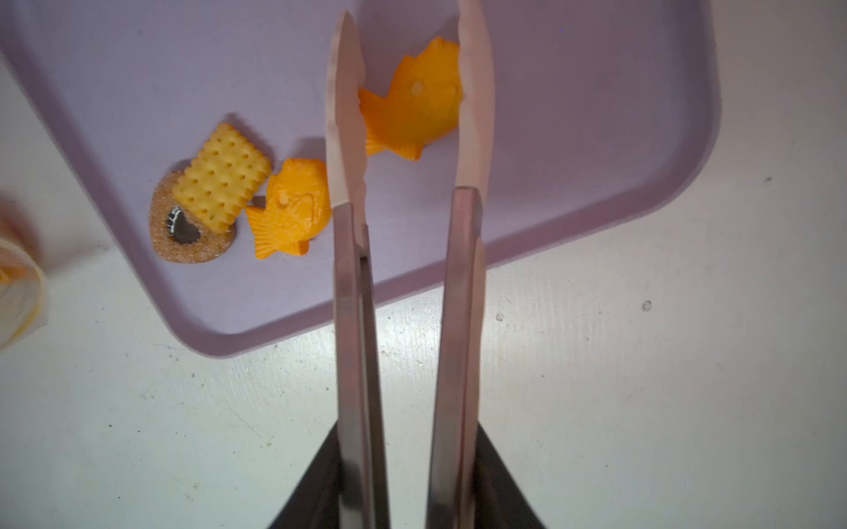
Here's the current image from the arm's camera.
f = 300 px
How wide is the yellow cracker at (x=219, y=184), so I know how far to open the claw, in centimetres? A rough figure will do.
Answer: 4 centimetres
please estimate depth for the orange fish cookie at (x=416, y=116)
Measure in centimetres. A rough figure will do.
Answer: 15 centimetres
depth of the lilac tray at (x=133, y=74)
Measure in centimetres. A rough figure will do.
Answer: 16 centimetres
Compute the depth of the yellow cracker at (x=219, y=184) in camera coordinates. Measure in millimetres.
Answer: 164 millimetres
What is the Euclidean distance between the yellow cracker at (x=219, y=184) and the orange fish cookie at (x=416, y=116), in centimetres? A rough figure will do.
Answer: 11 centimetres
